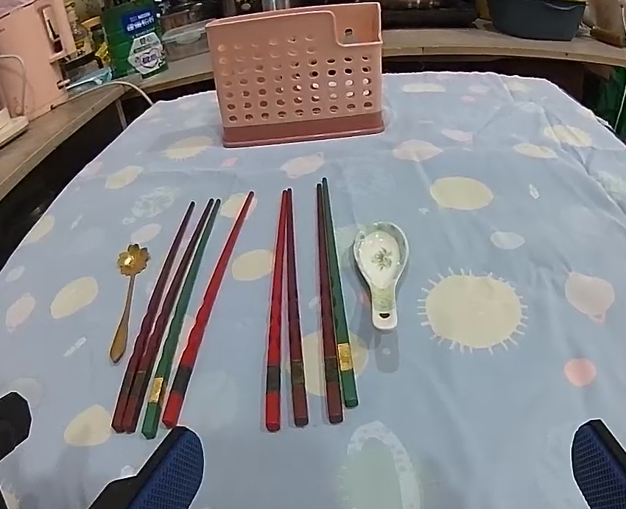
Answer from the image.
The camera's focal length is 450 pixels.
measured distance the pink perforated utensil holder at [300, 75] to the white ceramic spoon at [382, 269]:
0.260 m
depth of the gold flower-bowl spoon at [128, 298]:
0.323 m
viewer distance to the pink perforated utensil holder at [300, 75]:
0.459 m
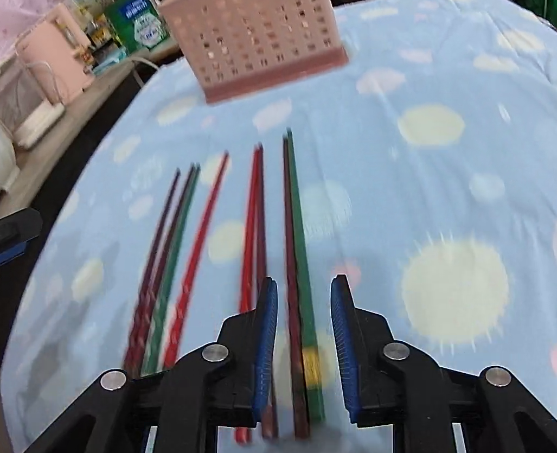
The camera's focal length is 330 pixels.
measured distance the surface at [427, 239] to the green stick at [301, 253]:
0.078 m
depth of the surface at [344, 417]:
0.143 m
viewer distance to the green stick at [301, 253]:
0.210 m
